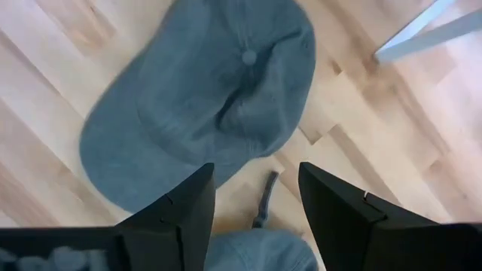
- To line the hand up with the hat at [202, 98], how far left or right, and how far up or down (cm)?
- left 4.9 cm / up 0.1 cm
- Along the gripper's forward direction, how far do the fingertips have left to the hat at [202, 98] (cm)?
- approximately 15.3 cm
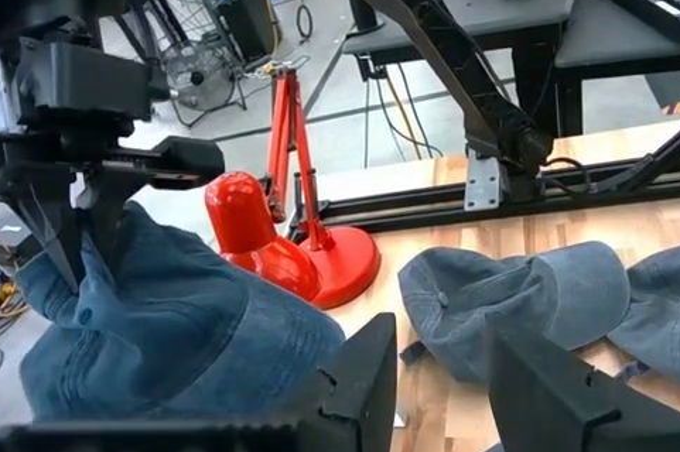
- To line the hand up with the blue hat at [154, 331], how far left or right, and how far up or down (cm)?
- left 15.7 cm / down 8.3 cm
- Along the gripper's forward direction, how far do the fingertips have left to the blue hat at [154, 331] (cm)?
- approximately 14.2 cm
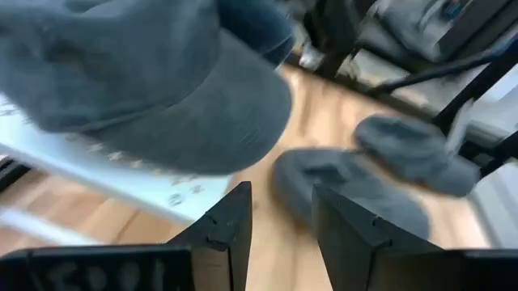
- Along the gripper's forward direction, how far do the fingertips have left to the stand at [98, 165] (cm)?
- approximately 7.6 cm
